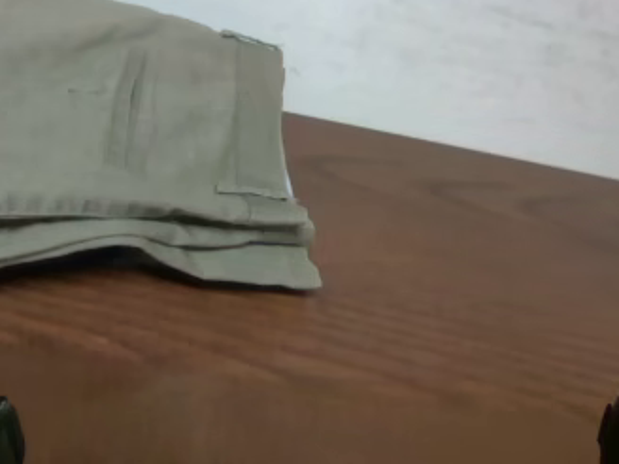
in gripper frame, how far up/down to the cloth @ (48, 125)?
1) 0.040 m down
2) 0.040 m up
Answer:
1
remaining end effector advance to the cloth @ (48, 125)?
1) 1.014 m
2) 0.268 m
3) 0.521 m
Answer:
2
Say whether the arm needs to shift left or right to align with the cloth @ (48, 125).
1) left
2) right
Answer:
1
